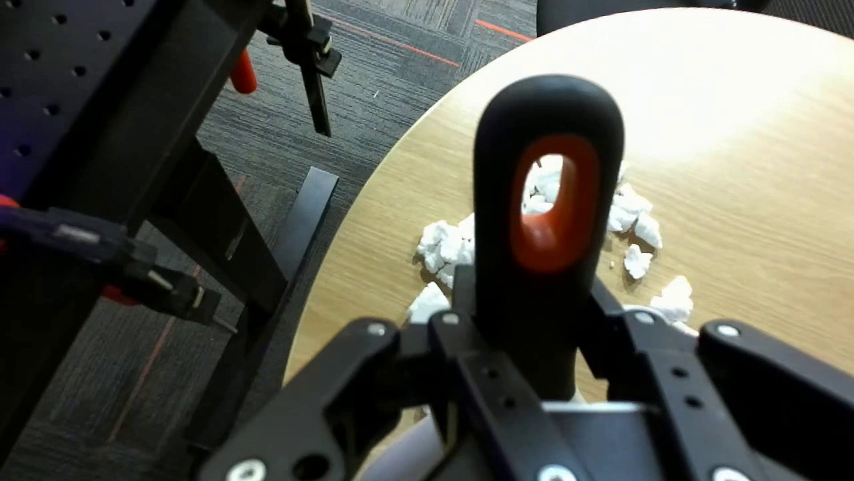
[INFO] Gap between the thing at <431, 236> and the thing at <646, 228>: 17.1 cm
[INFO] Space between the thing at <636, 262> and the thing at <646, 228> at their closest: 1.0 cm
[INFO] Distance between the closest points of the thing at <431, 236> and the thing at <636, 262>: 16.1 cm
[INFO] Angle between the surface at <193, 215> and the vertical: 0 degrees
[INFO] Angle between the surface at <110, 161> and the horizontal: 1 degree
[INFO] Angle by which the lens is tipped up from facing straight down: 20 degrees
